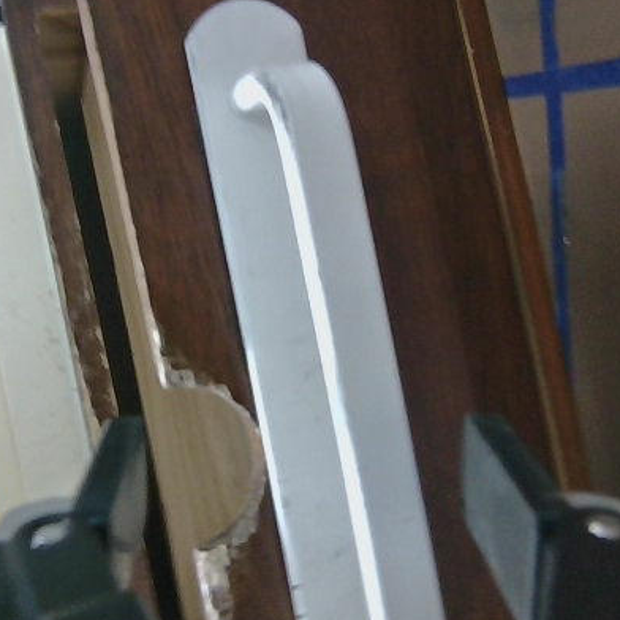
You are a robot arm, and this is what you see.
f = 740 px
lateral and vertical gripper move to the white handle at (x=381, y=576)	Right: 0.02 m / down: 0.02 m
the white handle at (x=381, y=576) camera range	0.14 m
